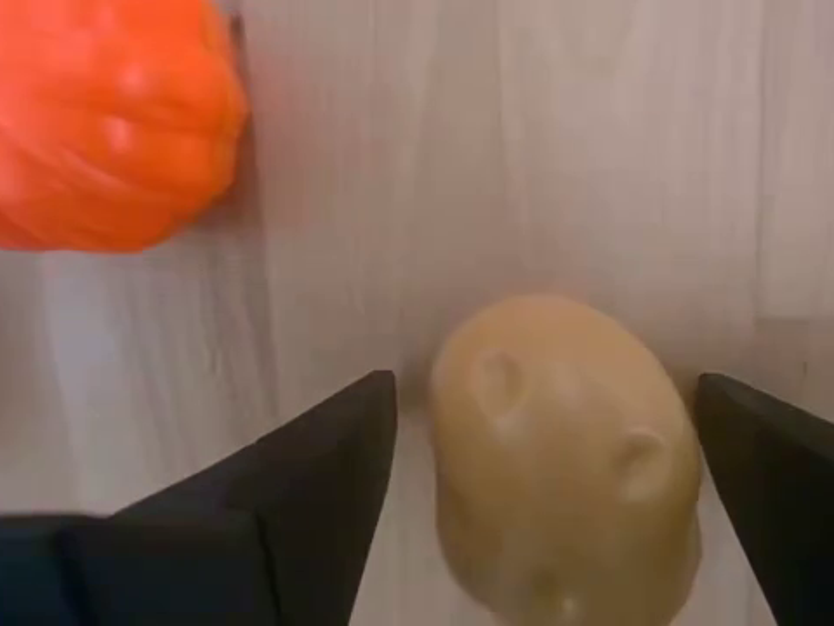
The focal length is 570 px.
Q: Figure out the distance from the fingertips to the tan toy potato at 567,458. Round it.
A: approx 0.02 metres
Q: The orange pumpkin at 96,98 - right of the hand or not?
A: Nope.
